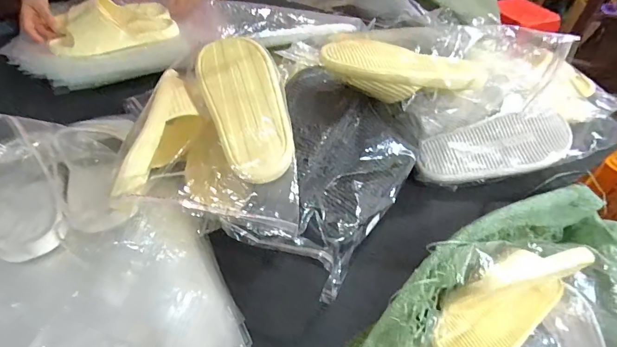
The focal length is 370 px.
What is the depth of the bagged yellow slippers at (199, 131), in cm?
48.2
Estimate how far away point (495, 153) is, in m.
0.58
